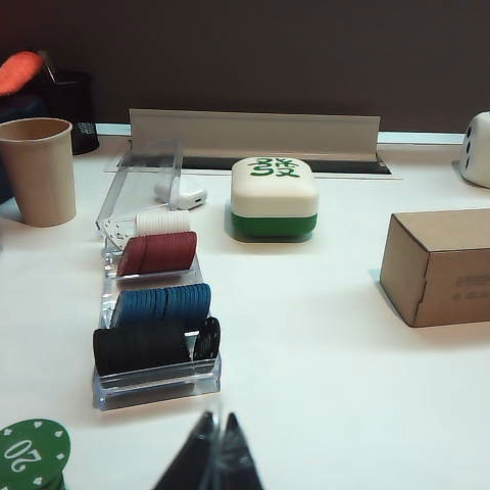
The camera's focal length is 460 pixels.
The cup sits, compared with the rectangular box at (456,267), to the left in the photo.
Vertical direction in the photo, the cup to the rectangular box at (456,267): down.
